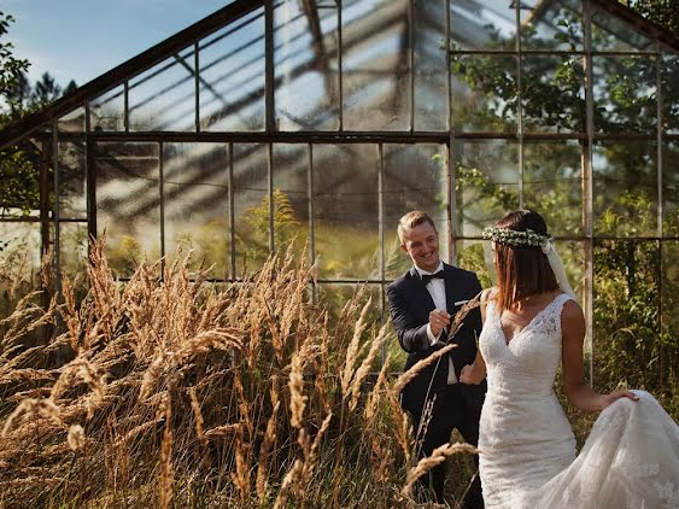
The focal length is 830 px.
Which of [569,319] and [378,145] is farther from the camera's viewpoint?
[378,145]

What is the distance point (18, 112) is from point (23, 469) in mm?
8178

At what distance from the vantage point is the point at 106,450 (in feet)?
8.00

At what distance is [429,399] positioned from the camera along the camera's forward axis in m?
3.80

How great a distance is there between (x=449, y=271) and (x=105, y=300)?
1.87 m

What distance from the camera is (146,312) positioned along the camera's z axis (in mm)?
2863

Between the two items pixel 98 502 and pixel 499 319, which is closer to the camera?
pixel 98 502

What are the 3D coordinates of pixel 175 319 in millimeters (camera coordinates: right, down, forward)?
(-520, 205, 2681)

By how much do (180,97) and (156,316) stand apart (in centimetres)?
423

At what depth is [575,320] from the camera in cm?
309

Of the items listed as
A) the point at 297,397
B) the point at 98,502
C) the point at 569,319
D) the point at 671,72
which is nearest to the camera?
the point at 297,397

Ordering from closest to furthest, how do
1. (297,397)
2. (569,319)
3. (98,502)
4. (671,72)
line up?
(297,397) → (98,502) → (569,319) → (671,72)

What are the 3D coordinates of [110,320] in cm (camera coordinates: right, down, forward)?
(-82, 23, 302)

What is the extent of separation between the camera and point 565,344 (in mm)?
3091

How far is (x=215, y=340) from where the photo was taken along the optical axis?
2158mm

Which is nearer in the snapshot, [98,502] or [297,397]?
[297,397]

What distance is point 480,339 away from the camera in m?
3.31

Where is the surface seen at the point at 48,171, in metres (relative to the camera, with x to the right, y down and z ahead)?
(-2.30, -0.66, 6.75)

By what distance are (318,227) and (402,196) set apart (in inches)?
28.2

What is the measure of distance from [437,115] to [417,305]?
288cm

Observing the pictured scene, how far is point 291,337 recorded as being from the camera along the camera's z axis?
497cm

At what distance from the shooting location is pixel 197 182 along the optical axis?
675 cm

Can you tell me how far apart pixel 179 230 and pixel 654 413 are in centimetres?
457
